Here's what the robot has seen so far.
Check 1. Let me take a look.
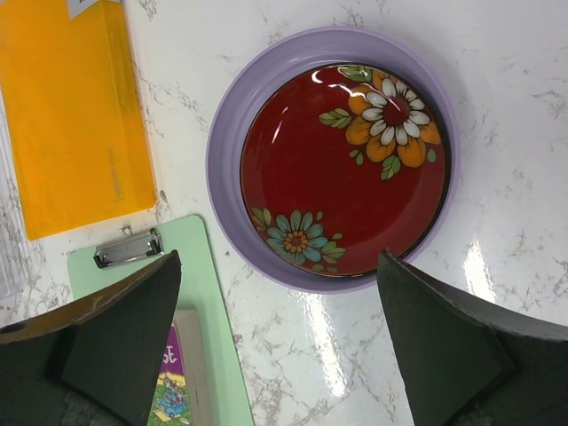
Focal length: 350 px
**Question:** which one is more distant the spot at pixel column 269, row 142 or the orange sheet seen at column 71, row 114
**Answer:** I'd go with the orange sheet seen at column 71, row 114.

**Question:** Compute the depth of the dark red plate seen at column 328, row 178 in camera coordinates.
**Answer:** Somewhere near 10.7 in.

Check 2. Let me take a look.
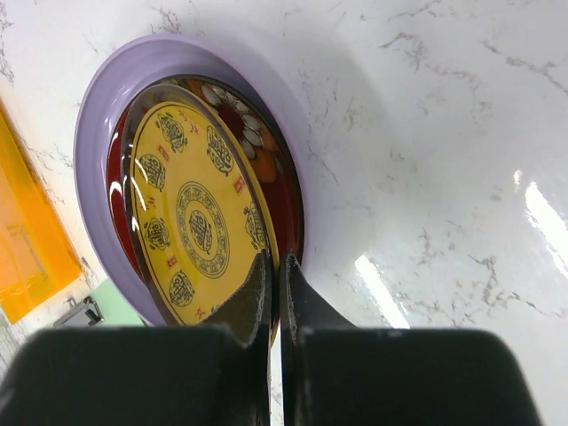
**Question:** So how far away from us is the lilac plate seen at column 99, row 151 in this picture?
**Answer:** 10.0 in, roughly.

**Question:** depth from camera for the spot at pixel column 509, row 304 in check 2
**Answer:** I'd say 6.2 in.

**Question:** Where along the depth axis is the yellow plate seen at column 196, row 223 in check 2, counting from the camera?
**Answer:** It's about 8.0 in away.

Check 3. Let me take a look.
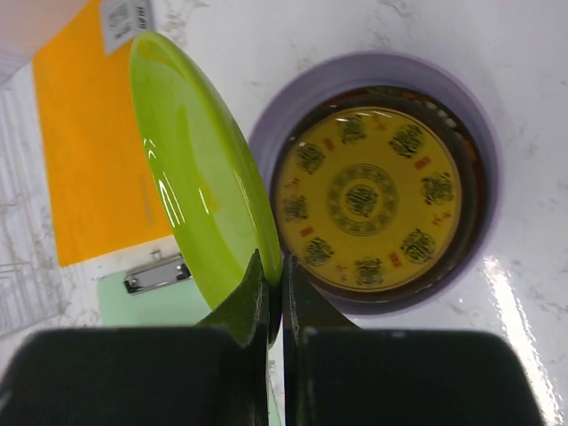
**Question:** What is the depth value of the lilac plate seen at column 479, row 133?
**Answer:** Its depth is about 8.8 in.

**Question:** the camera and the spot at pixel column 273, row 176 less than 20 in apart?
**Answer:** yes

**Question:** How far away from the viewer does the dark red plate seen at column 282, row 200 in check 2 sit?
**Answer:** 6.9 in or so.

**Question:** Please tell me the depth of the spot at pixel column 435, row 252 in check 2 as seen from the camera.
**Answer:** Its depth is about 6.7 in.

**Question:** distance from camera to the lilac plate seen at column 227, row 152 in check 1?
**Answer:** I'd say 12.0 in.

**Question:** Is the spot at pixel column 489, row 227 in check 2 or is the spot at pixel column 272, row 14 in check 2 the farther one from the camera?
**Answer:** Farther: the spot at pixel column 272, row 14 in check 2

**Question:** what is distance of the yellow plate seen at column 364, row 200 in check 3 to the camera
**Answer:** Roughly 10.4 in from the viewpoint.

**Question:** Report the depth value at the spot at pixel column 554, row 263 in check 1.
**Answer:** Somewhere near 8.8 in.

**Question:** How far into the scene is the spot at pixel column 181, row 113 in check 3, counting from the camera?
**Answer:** 7.1 in or so.

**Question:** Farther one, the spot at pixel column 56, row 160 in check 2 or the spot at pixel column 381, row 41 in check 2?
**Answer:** The spot at pixel column 56, row 160 in check 2 is further.

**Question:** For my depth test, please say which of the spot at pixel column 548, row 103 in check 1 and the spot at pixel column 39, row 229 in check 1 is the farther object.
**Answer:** The spot at pixel column 39, row 229 in check 1.

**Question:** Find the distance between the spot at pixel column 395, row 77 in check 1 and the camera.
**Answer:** Depth: 9.3 in.

